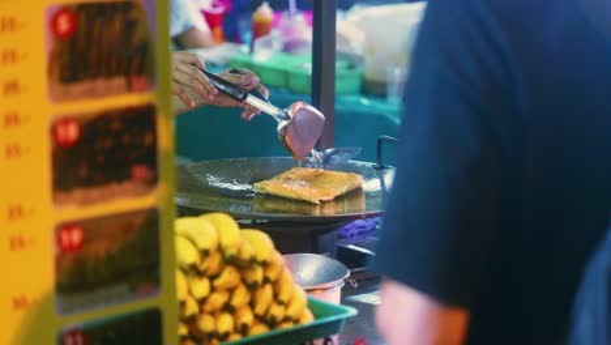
Relative to the yellow banana at (x=225, y=233), how far back does the metal griddle at (x=270, y=208) sit? (in m) No need to be exact. Tell me briefly.
Around 1.3 m, I think.

Work out how far the metal spatula is from the camera's viewpoint. (in m) No need to be exact. Tell me briefly.
4.6 m from the camera.

how far is it the metal griddle at (x=270, y=208) to the metal spatula at (x=289, y=119)
(in m) No need to be exact. Answer in a sentence.
I'd say 0.3 m.

is the camera less than 2 m away from point (x=167, y=262)
Answer yes or no.
No

